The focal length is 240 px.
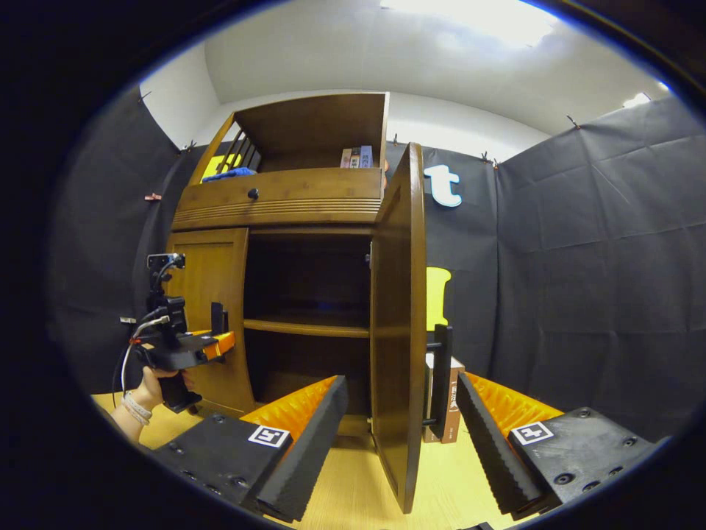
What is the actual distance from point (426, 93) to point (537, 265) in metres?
2.15

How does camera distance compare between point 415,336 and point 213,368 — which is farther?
point 213,368

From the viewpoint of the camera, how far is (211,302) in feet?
1.37

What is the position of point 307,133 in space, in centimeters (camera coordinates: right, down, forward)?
(-22.1, -61.6, 83.9)

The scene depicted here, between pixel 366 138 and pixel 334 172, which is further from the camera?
pixel 366 138

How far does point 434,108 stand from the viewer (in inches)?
59.24

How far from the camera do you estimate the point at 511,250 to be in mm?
920

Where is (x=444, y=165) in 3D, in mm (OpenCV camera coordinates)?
(475, -624, 1119)

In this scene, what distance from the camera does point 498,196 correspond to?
1048 mm

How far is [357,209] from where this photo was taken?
459 mm

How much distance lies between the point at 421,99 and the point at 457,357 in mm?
2255

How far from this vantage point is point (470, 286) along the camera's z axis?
99.0 cm

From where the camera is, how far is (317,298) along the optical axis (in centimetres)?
76.7

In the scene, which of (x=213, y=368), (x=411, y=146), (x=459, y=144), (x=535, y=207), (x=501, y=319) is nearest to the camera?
(x=411, y=146)

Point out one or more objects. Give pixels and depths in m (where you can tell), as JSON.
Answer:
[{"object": "wooden shoe cabinet", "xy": [279, 202], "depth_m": 0.483}, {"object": "blue cloth", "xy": [228, 174], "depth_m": 0.569}, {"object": "bare shelf", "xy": [305, 327], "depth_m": 0.465}, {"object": "book", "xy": [452, 397]}]

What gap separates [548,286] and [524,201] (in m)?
0.48

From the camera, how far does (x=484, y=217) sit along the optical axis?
3.422 ft

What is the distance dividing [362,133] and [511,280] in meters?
0.98
